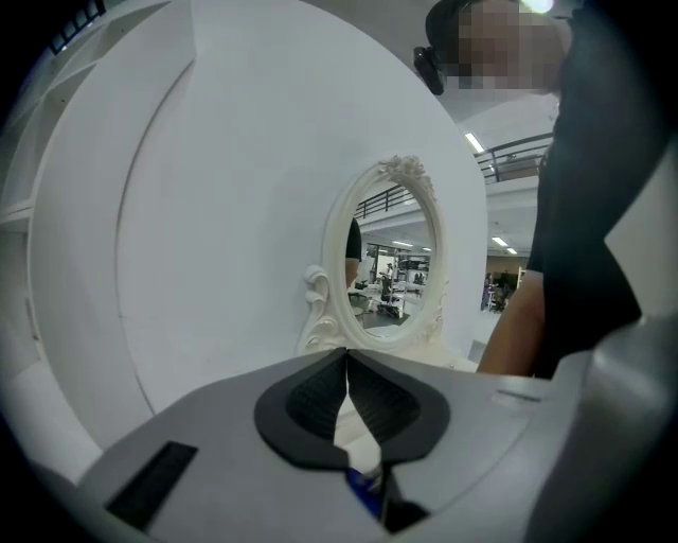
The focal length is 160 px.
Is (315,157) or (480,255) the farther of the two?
(480,255)

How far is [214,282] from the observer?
32.7 cm

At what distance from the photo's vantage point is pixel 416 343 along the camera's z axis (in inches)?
24.61

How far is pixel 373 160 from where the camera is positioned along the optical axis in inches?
17.95

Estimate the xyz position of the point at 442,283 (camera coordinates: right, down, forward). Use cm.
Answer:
(44.5, 5.6, 64.2)

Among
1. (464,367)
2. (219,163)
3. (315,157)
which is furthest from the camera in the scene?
(464,367)

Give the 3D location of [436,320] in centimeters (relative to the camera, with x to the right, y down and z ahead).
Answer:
(44.4, 23.3, 66.7)

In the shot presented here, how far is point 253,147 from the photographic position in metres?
0.324

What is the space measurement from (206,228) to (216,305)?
18.9 cm

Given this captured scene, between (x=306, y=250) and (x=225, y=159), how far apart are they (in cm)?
32.2

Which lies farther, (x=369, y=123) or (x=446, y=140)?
(x=446, y=140)

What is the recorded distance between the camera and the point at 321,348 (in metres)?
0.420

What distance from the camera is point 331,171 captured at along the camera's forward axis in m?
0.411

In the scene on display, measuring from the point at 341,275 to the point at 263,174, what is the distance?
1.089 ft

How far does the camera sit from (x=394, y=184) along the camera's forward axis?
50.9cm

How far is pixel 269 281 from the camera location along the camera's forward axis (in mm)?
383

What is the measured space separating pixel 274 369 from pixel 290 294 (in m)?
0.349

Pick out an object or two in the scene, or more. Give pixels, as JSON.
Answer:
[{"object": "mirror", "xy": [392, 264]}]
